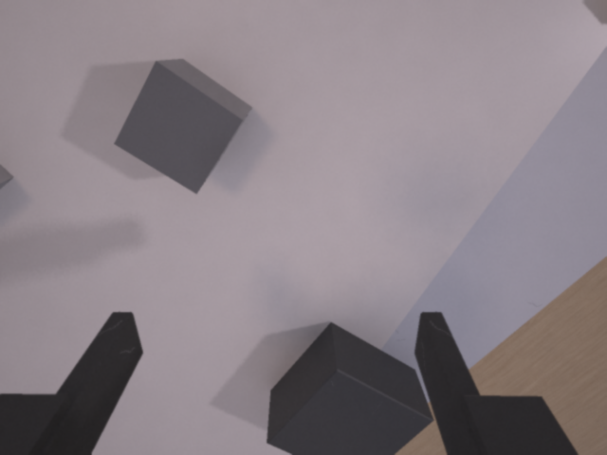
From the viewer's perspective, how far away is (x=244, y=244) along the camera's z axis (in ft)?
0.769

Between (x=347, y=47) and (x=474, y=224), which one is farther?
(x=474, y=224)

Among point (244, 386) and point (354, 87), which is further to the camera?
point (244, 386)

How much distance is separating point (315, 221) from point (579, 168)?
15.1 centimetres

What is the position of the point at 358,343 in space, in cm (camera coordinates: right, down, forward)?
(3.6, 7.6, 25.7)

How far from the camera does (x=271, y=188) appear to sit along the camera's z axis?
220mm

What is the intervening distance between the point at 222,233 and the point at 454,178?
0.137 m

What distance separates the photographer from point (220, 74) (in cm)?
19.5

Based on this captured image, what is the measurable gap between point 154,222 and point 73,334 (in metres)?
0.104

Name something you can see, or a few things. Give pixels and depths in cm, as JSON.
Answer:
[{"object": "cube", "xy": [182, 122], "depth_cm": 16.6}, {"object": "box", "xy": [346, 400], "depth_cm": 22.9}]

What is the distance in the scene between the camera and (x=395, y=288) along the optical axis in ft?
0.818

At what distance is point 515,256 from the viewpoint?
0.242 meters

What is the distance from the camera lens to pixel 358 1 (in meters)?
0.183

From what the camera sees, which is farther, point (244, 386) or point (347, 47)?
point (244, 386)

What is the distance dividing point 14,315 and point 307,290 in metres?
0.190

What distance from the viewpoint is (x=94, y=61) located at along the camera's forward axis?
0.192m

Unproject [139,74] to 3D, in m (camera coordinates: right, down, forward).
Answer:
(-0.081, -0.076, 0.195)

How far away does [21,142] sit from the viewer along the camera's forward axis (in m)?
0.208
